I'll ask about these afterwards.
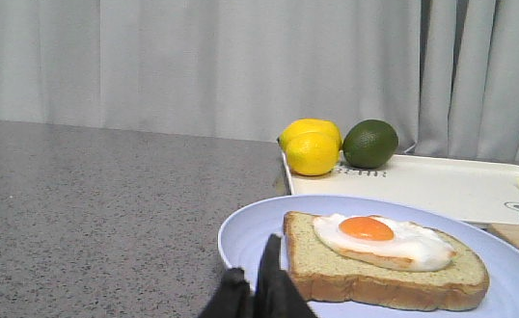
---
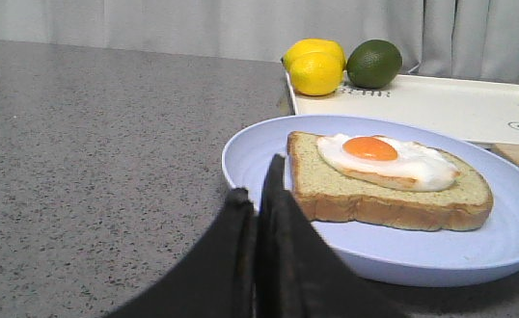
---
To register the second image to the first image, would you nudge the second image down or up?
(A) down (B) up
A
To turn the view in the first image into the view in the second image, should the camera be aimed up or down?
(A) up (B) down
B
